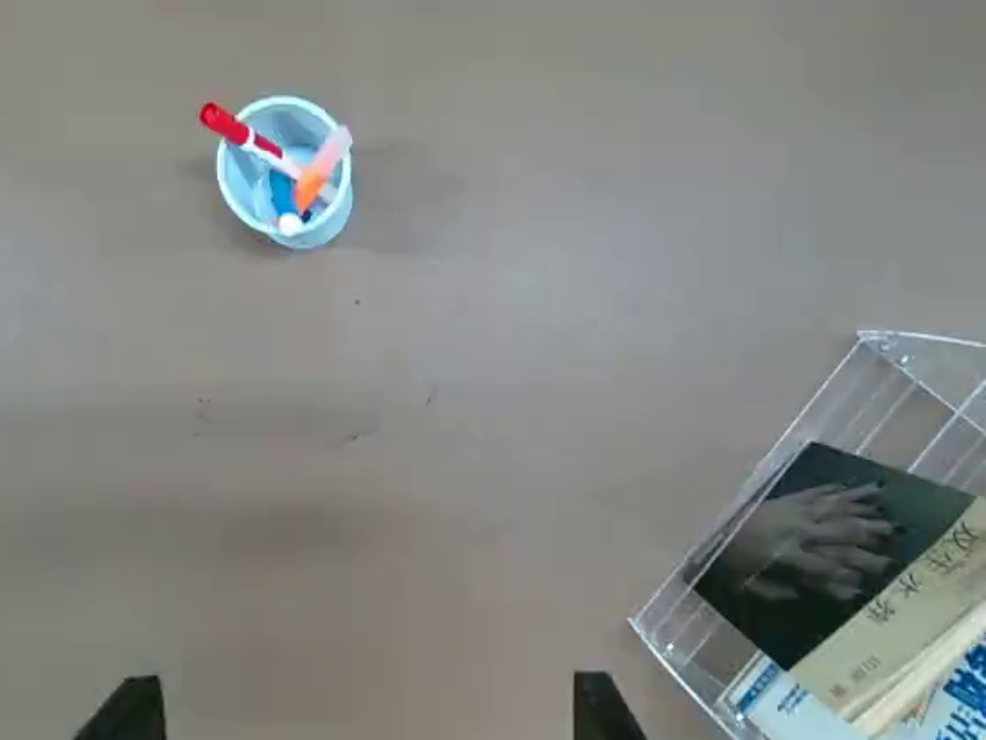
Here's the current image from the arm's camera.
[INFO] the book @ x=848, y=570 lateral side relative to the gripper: right
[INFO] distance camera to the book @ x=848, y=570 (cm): 47
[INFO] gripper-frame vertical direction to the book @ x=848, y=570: down
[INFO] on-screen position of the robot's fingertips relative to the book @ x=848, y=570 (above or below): below
